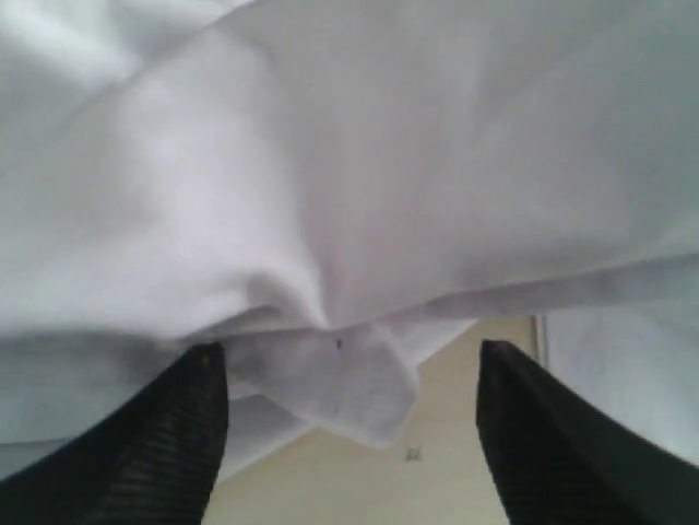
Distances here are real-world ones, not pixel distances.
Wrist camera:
Q1. How much is the distance from pixel (37, 480) to pixel (255, 391)?
A1. 8.0 cm

Q2. Is it more than 30 cm from the camera to pixel (255, 391)?
A2. no

Q3. Need to know the nearer one: pixel (402, 508) or pixel (37, 480).
A3. pixel (37, 480)

Q4. Are the camera and pixel (448, 456) less than 20 cm apart?
A4. yes

Q5. Figure out whether pixel (446, 267) or pixel (18, 480) is nearer the camera.
A5. pixel (18, 480)

Q6. depth of pixel (178, 448)
A6. 9.0 cm

